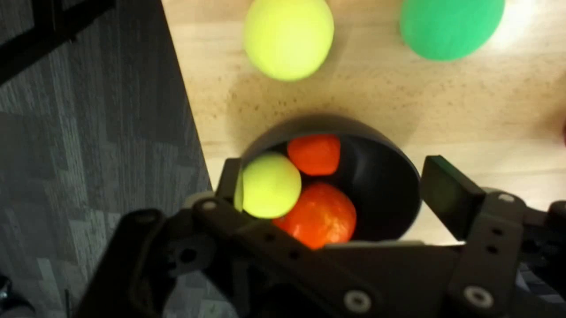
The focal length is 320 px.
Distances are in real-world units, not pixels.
range pixel <222, 215> to pixel <349, 95> ... 0.20 m
which farther pixel <349, 215> or pixel <74, 134> ... Pixel <74, 134>
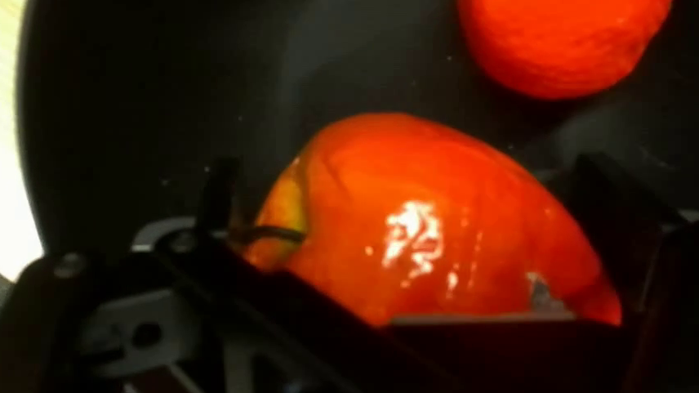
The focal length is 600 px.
range pixel <614, 69> to pixel <523, 373> ... 0.08 m
which farther pixel <184, 143> or pixel <429, 244> ... Pixel <184, 143>
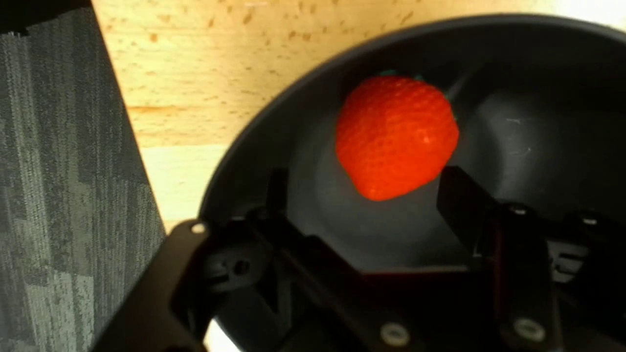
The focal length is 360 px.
range pixel <361, 220> to pixel <42, 294> ... 1.72 m
which farther pixel <177, 99> or pixel <331, 203> ... Pixel <331, 203>
